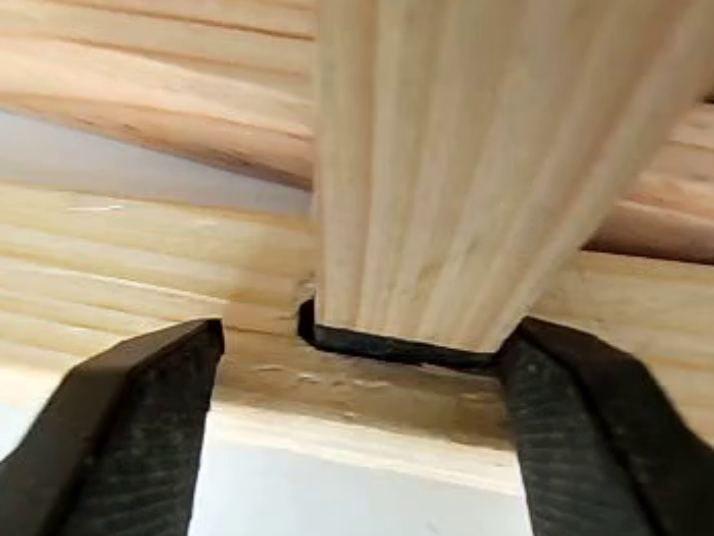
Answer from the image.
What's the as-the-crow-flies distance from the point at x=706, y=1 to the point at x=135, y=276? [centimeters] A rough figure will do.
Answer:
about 9 centimeters
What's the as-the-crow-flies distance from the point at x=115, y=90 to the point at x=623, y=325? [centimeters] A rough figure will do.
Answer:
about 11 centimeters
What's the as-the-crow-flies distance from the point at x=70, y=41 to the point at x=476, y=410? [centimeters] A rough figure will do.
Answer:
about 10 centimeters
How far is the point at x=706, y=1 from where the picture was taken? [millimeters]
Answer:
about 43 millimeters
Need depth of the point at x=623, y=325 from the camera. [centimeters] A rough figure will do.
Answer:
about 10 centimeters
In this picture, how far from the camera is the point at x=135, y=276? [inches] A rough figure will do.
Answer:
about 4 inches
